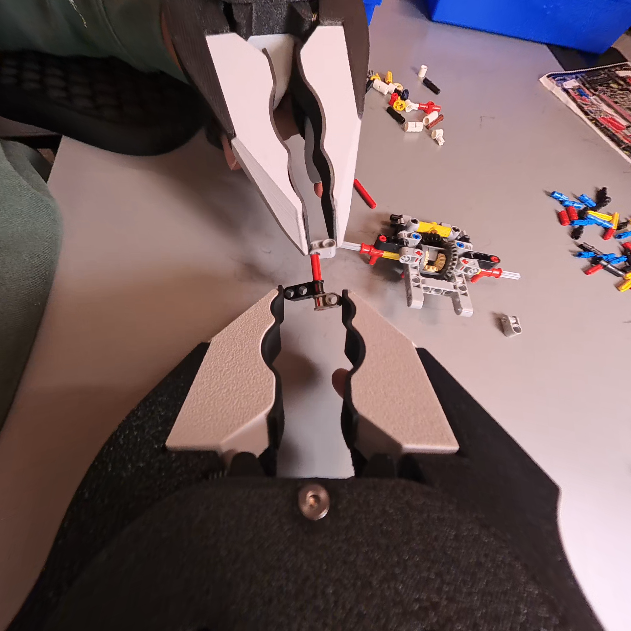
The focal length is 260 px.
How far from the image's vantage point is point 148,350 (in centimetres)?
15.7

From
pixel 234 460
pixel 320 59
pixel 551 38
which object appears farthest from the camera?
pixel 551 38

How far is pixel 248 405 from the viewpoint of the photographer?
0.072 meters

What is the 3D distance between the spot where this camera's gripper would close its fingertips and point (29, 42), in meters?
0.300

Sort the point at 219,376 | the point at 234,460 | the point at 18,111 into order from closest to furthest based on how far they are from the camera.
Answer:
the point at 234,460 → the point at 219,376 → the point at 18,111

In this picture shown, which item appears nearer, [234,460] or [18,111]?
[234,460]

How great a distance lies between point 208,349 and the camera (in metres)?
0.091

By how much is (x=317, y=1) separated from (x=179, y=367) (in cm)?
17.5

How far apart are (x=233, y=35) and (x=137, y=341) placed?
161 mm

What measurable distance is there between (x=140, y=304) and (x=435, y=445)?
0.579 ft

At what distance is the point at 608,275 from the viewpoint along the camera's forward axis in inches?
8.94

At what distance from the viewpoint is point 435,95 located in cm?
29.5

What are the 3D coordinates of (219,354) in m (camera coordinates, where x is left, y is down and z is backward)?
(0.032, 0.013, -0.089)

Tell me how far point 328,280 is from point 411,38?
1.222 ft

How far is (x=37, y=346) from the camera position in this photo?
15.0 cm

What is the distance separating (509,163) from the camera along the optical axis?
266 millimetres

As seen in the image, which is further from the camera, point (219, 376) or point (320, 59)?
point (320, 59)

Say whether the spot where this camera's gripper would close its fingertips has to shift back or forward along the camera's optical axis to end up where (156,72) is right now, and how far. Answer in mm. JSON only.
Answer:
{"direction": "forward", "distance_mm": 67}

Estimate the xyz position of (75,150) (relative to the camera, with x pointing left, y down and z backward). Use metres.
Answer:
(0.184, -0.127, -0.203)

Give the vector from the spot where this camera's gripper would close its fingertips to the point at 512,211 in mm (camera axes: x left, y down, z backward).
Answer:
(-179, -81, -89)

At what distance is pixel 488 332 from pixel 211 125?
28.3 cm

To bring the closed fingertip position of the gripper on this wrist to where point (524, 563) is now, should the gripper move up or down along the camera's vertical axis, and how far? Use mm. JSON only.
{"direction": "down", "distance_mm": 54}

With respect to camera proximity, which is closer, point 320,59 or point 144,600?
point 144,600

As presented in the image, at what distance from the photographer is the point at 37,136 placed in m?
0.220

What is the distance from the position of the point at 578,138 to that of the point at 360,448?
0.434m

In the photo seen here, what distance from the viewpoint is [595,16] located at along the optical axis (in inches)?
13.59

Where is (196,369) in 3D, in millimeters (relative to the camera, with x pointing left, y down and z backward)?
(37, 17, -83)
